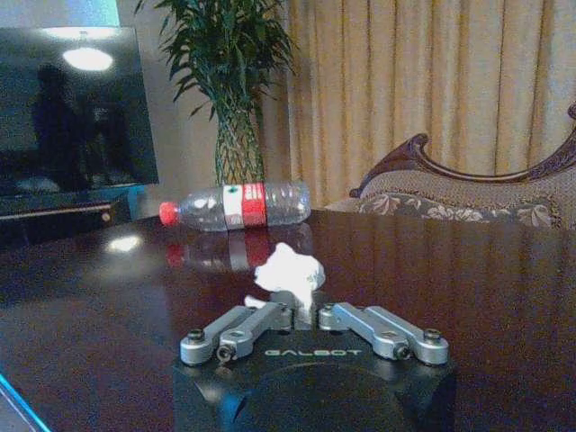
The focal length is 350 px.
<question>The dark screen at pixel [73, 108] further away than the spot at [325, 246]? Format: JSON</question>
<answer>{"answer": true}</answer>
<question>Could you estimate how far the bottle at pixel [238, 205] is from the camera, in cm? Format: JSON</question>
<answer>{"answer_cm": 47.3}</answer>
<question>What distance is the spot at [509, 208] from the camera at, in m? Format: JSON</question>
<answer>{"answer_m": 1.268}</answer>
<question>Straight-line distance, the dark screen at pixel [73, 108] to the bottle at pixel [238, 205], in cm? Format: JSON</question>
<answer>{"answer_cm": 207.8}</answer>
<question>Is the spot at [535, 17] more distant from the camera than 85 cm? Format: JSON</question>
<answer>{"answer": true}</answer>
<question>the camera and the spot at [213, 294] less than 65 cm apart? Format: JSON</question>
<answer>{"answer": true}</answer>
